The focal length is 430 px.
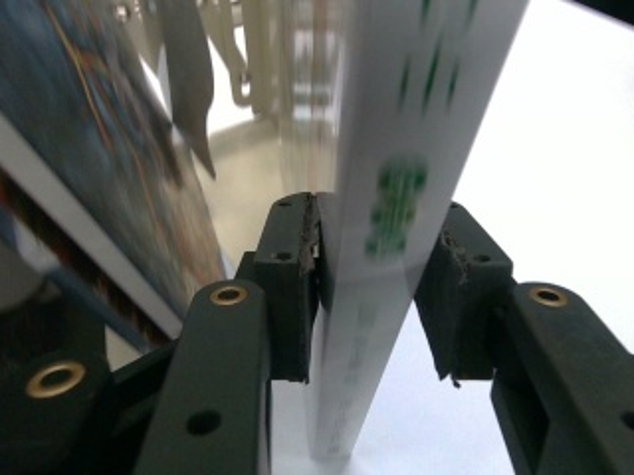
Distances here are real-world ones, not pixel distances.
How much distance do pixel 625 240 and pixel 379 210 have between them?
0.27 metres

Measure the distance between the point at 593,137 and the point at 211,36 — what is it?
30.1 centimetres

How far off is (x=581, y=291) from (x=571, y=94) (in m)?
0.23

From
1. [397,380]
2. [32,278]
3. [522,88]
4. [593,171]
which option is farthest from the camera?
[522,88]

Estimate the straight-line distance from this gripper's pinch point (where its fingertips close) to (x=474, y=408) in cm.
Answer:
12.7

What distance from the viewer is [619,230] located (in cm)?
27.0

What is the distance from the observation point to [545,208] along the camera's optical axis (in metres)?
0.28

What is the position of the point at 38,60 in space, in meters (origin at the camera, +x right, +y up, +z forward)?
(-0.059, 0.038, 0.094)

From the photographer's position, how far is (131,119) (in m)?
0.16

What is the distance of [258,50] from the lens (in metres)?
0.29

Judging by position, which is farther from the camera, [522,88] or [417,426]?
[522,88]

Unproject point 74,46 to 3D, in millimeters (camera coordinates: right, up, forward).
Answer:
(-67, 53, 121)

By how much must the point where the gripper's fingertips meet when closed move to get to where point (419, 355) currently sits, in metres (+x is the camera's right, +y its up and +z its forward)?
(0.036, -0.057, 0.100)

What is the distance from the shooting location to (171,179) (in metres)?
0.19

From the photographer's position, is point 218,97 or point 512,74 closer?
point 218,97

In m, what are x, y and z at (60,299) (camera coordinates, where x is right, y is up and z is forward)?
(-0.112, -0.027, 0.192)

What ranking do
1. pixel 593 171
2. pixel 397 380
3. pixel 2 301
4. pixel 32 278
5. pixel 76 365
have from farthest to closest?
pixel 593 171 > pixel 397 380 > pixel 32 278 > pixel 2 301 > pixel 76 365

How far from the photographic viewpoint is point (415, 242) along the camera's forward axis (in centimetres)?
8.1

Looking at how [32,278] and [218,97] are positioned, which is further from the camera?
[218,97]

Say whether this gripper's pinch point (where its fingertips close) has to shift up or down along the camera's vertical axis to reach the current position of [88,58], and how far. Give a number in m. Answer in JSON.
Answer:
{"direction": "up", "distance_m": 0.055}

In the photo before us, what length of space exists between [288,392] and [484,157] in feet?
0.73

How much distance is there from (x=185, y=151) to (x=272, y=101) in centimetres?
9.0

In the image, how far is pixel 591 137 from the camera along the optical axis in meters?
0.34

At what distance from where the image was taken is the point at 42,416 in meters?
0.05

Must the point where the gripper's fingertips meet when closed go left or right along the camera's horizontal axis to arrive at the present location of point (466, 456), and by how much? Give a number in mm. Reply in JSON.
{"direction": "right", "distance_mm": 50}

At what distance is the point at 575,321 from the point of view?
6.7 cm

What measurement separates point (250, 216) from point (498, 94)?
10.04 inches
